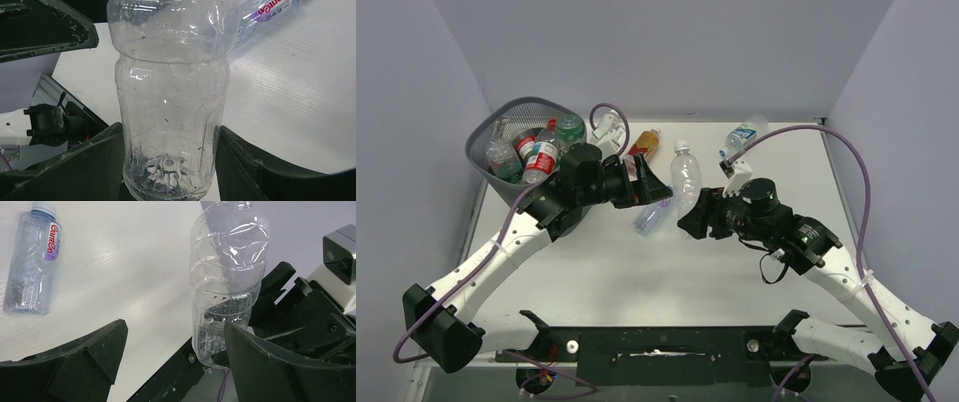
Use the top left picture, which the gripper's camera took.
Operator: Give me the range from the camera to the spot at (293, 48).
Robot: 34.6 cm
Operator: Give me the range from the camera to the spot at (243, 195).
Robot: 8.2 cm
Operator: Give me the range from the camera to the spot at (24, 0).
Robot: 10.0 cm
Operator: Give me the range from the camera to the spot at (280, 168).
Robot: 7.1 cm
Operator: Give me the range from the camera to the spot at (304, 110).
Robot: 33.0 cm
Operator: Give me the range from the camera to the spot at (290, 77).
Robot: 34.4 cm
